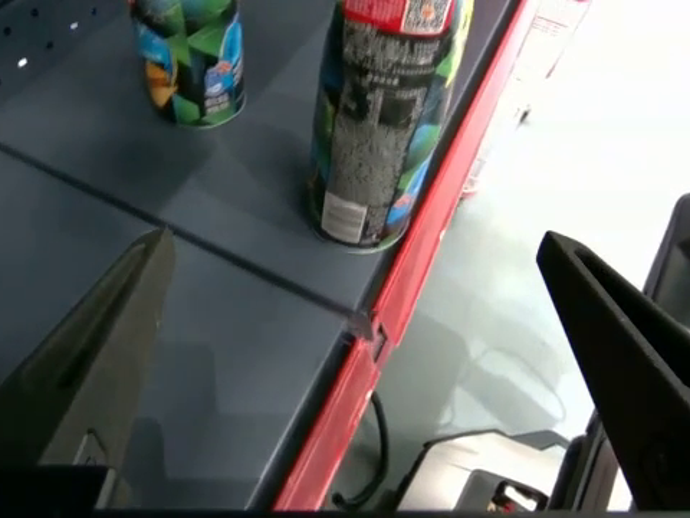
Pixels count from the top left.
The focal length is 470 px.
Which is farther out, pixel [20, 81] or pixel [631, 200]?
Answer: pixel [631, 200]
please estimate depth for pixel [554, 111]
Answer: 1.844 m
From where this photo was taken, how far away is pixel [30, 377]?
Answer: 0.076 m
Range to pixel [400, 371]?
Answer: 1.234 m
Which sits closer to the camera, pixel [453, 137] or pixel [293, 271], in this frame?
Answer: pixel [293, 271]
